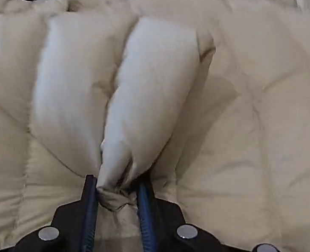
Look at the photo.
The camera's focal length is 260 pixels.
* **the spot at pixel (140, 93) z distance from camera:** 10.3 cm
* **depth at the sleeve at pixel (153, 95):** 10.2 cm
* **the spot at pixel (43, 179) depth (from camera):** 10.8 cm
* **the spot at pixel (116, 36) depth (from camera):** 11.7 cm
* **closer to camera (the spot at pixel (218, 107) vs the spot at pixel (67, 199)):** The spot at pixel (67, 199)
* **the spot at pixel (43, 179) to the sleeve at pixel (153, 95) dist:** 6.1 cm
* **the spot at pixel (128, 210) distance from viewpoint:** 11.0 cm
